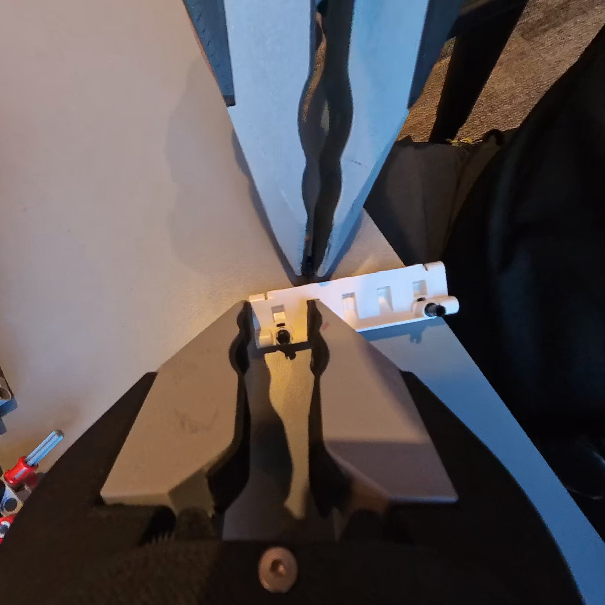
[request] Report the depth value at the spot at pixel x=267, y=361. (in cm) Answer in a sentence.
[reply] The z-distance from the camera to the spot at pixel x=267, y=361 is 14.8 centimetres.
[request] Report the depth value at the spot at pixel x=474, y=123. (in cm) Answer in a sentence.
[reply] The z-distance from the camera to the spot at pixel x=474, y=123 is 109.1 centimetres.
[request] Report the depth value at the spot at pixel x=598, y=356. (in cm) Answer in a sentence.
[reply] The z-distance from the camera to the spot at pixel x=598, y=356 is 14.8 centimetres.
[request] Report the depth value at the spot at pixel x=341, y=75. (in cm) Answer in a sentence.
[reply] The z-distance from the camera to the spot at pixel x=341, y=75 is 11.8 centimetres.
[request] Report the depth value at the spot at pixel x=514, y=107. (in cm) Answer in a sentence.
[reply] The z-distance from the camera to the spot at pixel x=514, y=107 is 110.8 centimetres.
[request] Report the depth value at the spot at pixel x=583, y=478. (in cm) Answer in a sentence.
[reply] The z-distance from the camera to the spot at pixel x=583, y=478 is 15.2 centimetres.
